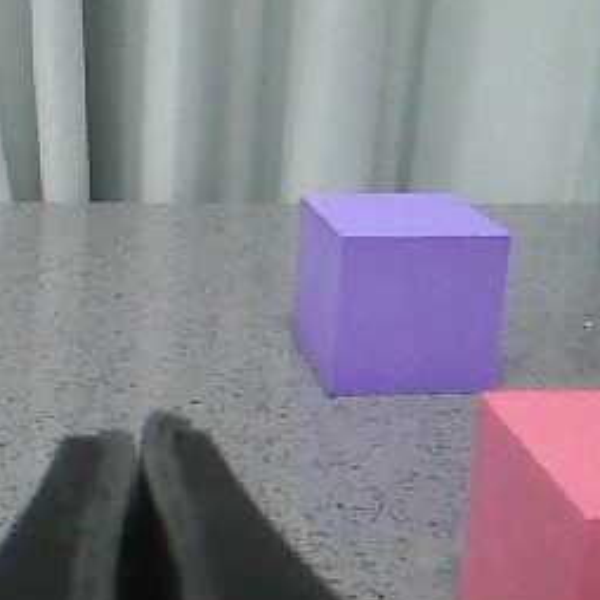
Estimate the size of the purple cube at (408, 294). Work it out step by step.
True size ~ 7.9 cm
Endpoints: (296, 294), (504, 294)
Apparent size = 504 - 296 = 208 px
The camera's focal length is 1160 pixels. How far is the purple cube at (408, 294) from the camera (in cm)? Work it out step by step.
Distance = focal length * true size / apparent size = 1160 * 7.9 / 208 = 44.1 cm
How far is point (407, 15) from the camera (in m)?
0.687
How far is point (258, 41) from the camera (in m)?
0.678
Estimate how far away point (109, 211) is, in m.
0.651
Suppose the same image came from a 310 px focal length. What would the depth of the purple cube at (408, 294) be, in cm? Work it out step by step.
Distance = focal length * true size / apparent size = 310 * 7.9 / 208 = 11.8 cm
